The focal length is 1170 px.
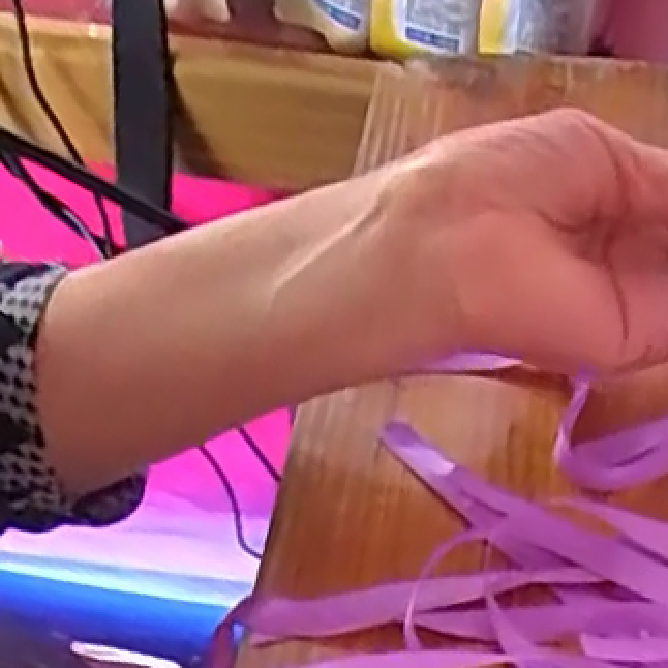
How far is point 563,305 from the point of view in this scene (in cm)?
29.5

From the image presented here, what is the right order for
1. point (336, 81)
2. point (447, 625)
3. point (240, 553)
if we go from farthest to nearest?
point (240, 553) → point (336, 81) → point (447, 625)

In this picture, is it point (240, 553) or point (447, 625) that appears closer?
point (447, 625)

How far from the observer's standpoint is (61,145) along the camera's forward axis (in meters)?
0.603

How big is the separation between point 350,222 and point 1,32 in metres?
0.342

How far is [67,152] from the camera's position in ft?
1.979

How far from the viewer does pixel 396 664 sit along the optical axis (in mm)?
288

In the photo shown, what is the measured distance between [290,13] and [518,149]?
1.104 feet

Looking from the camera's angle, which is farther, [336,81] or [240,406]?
[336,81]

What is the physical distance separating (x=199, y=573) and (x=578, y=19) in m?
0.510

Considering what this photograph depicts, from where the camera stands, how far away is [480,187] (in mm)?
294

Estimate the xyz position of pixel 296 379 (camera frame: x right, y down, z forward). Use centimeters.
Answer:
(-0.9, 1.3, 31.6)

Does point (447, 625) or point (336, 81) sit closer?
point (447, 625)

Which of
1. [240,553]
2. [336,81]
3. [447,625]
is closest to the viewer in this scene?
[447,625]

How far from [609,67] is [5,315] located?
0.282 m

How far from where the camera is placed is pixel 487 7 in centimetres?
54.5

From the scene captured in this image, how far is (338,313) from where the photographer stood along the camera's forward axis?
0.303m

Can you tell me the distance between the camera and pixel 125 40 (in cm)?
57.3

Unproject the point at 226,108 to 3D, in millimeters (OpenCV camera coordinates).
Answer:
(-49, -105, 576)

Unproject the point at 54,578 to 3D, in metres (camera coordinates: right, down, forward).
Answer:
(-0.215, 0.192, 0.937)

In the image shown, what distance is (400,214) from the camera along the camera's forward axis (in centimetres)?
30.0

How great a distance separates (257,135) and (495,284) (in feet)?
1.006

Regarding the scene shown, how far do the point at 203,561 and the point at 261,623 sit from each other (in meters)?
0.576
